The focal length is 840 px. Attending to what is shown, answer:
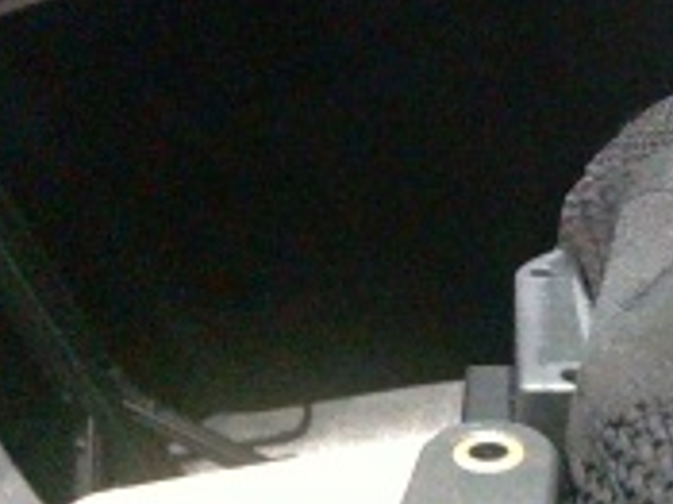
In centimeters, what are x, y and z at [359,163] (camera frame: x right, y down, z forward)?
(4.4, -14.5, 140.6)

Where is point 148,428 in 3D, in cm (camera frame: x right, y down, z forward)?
(-33.8, 33.0, 163.7)

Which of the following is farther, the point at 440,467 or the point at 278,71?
the point at 278,71

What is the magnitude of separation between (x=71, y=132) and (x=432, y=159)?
0.588m

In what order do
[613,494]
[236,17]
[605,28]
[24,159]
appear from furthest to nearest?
[24,159], [236,17], [605,28], [613,494]

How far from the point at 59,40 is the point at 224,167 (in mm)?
301

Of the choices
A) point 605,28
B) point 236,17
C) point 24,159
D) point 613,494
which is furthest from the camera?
point 24,159

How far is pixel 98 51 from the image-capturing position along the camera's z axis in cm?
139.7

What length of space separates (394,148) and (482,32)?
9.44 inches

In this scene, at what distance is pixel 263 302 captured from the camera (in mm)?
1587

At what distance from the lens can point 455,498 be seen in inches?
2.90

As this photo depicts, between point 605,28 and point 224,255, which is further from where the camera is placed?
point 224,255

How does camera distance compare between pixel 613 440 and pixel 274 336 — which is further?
pixel 274 336

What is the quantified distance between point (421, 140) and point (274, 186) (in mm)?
265

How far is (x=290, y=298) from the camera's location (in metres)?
1.573

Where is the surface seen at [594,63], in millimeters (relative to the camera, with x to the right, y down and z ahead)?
(390, -288, 1233)

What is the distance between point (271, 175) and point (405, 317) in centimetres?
35.3

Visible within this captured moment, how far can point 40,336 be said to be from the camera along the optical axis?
1.526 m

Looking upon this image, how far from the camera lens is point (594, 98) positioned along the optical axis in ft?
4.133

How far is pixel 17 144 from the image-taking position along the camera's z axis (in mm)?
1507

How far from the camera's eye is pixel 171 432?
161.0 cm

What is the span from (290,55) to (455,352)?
2.005 feet

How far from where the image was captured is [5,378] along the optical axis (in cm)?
153.6
